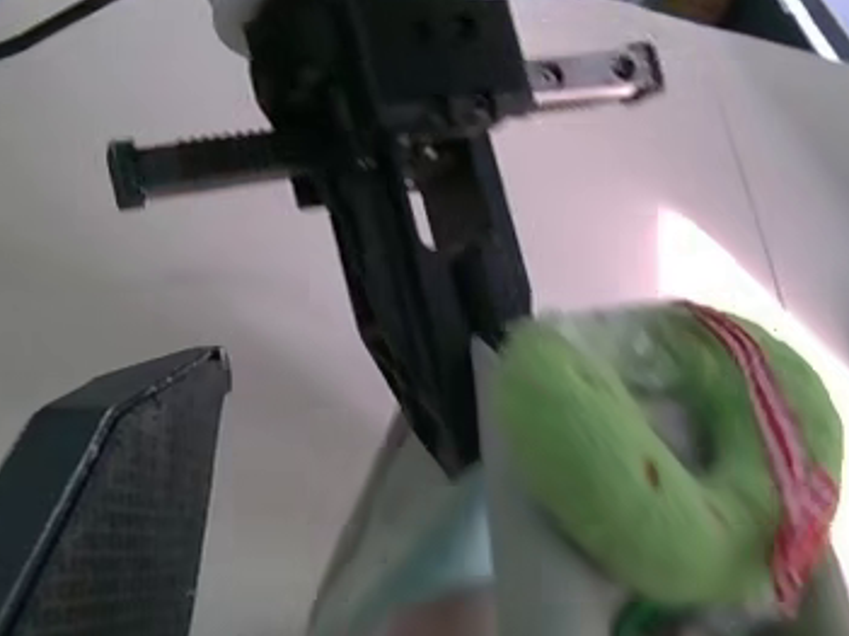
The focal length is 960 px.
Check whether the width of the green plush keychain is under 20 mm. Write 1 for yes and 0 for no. 0
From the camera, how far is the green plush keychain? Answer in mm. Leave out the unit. 108
